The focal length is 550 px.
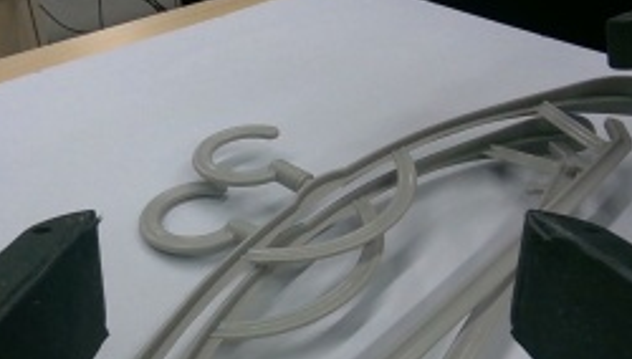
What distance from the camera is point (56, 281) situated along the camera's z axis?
0.076 meters

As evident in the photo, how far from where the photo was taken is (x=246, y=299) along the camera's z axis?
0.256 m

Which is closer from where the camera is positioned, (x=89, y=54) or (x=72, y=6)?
(x=89, y=54)

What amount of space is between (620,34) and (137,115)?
0.982 feet

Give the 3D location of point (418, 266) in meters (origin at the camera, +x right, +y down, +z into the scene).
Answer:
(0.052, 0.045, 0.289)

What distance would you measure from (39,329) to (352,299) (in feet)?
0.681

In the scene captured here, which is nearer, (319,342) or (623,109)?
(319,342)

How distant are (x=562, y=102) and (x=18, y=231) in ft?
1.065

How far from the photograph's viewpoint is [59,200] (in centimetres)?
30.8

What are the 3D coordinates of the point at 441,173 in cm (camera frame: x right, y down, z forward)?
(7.9, -0.4, 36.1)

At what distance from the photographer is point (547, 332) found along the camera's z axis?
0.303ft

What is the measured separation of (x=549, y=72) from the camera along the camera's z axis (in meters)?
0.486

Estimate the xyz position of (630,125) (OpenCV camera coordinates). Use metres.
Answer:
(0.226, -0.039, 0.419)

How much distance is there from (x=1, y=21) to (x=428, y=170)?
1.798m

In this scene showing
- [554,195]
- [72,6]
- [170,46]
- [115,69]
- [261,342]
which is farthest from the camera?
[72,6]

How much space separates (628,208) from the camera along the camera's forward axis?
342 mm

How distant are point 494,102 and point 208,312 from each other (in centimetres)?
29.3

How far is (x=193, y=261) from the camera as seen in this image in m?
0.278

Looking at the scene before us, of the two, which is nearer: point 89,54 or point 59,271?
point 59,271

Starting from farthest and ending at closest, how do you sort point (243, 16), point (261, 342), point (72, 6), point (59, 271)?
1. point (72, 6)
2. point (243, 16)
3. point (261, 342)
4. point (59, 271)

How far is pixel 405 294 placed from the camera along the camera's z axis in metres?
0.273

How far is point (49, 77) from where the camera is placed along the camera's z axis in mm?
432

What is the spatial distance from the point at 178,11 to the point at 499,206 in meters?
0.424
